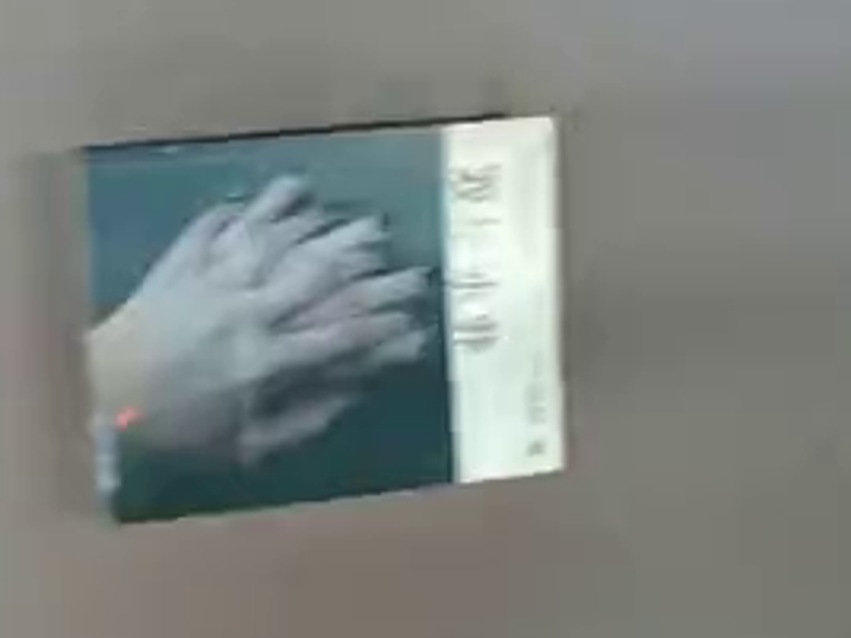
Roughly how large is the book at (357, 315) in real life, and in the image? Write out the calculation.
True span ≈ 21.0 cm
Opposite edges: (87, 335), (555, 302)
Span in the image = √((555 − 87)² + (335 − 302)²) = 469 px
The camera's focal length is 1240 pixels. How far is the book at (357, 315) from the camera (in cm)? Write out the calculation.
Distance from the camera = focal length × true span ÷ span in the image = 1240 × 21.0 ÷ 469 = 55.5 cm
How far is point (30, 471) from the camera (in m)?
0.556
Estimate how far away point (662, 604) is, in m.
0.618
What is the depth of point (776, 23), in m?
0.560
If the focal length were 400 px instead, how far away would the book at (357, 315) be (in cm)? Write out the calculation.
Distance from the camera = focal length × true span ÷ span in the image = 400 × 21.0 ÷ 469 = 17.9 cm
